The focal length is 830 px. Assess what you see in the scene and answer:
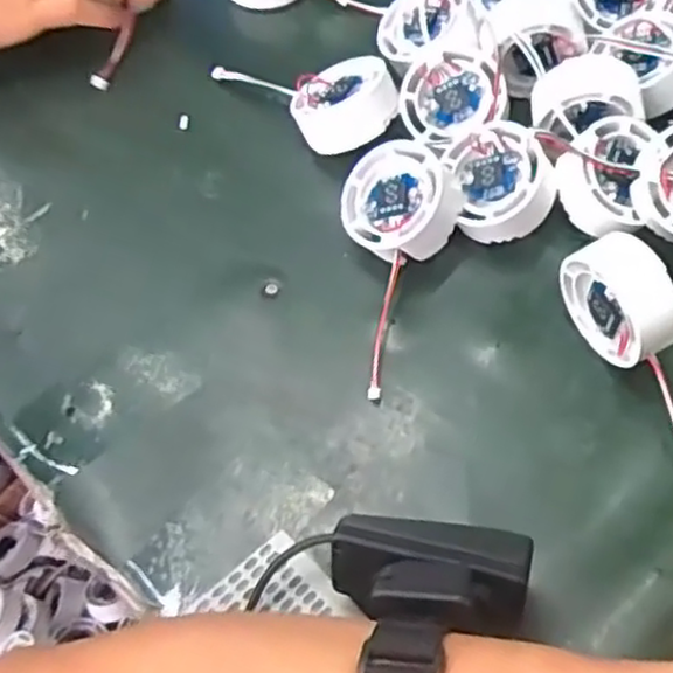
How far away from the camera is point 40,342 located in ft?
1.34

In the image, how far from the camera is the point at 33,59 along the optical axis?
0.49 meters

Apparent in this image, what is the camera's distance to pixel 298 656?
0.869ft

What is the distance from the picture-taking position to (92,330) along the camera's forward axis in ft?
1.35

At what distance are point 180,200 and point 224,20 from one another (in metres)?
0.16

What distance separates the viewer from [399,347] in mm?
385

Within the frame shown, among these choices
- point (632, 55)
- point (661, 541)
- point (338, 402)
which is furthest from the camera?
point (632, 55)

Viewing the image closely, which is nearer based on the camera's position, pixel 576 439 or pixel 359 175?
pixel 576 439

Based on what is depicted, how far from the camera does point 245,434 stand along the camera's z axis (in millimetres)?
370

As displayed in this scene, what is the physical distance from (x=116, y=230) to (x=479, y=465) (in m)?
0.22

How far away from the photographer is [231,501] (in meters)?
0.35

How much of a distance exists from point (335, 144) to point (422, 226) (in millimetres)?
81

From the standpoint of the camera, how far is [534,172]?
38.1 centimetres

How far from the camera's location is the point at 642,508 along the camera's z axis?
1.075 feet

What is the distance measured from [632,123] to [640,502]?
7.23 inches

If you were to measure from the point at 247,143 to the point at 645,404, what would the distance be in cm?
25.3

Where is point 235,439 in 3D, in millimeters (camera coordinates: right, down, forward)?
(-44, 46, 369)

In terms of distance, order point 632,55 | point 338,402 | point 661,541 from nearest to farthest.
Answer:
point 661,541, point 338,402, point 632,55

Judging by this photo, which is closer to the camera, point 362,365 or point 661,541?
point 661,541

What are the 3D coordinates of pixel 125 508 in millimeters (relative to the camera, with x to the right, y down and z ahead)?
(-89, 73, 358)

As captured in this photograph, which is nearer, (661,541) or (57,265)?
(661,541)

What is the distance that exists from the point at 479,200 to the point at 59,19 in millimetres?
275

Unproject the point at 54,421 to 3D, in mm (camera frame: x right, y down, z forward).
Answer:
(-126, 38, 380)
